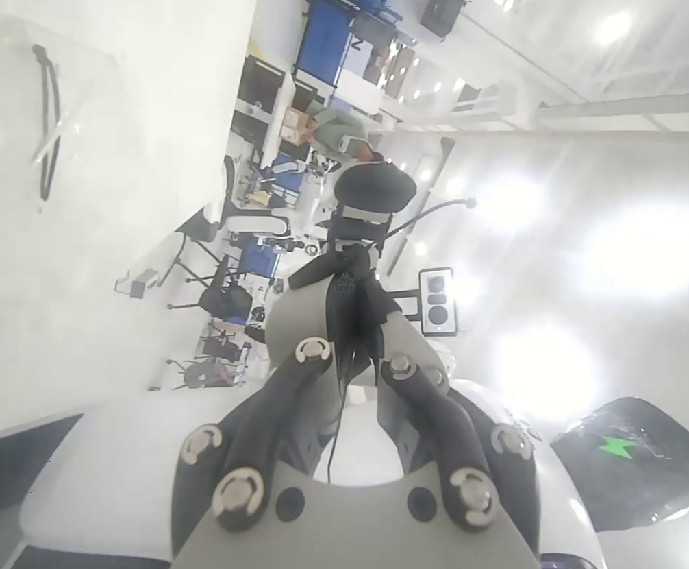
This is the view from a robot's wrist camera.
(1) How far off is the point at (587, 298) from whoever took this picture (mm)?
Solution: ~3769 mm.
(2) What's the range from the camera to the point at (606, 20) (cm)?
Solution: ~388.6 cm.
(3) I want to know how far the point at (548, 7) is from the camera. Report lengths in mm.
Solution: ~4478 mm.
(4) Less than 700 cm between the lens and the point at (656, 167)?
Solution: Yes.
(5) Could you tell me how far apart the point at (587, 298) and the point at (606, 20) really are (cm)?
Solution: ~372.1 cm.
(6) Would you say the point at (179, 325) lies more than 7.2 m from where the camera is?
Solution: No.
